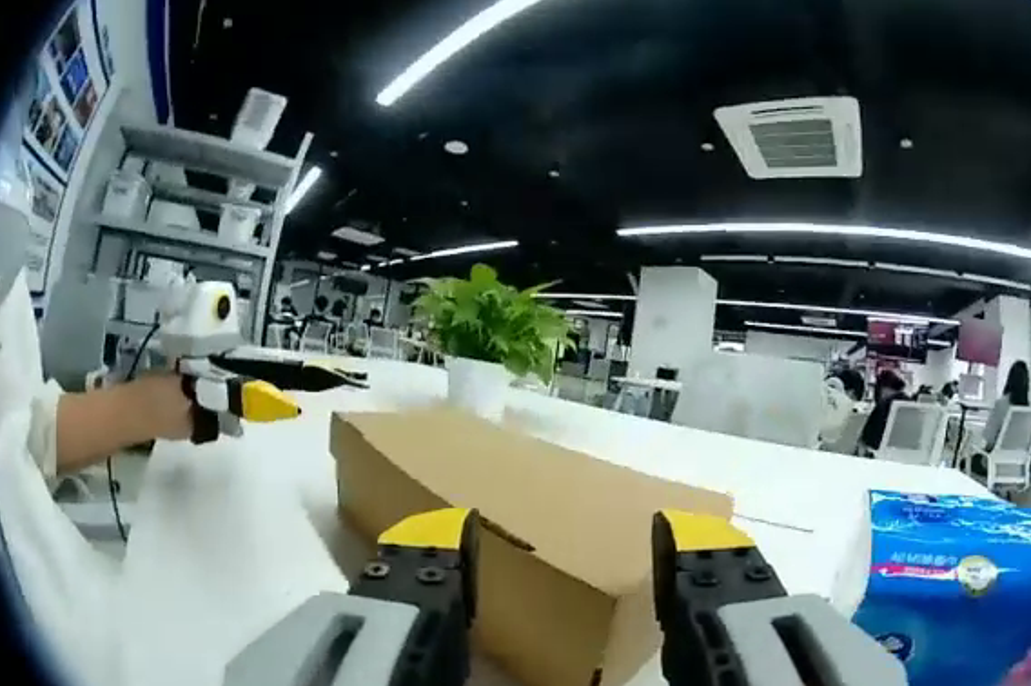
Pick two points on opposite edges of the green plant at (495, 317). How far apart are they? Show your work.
Physical span: about 36.4 cm
Edges: (420, 296), (568, 338)
Span in the image = sqrt((568 - 420)^2 + (338 - 296)^2) = 154 px
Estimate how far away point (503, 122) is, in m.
2.684
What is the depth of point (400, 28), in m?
1.654
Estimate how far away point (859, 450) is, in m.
1.860
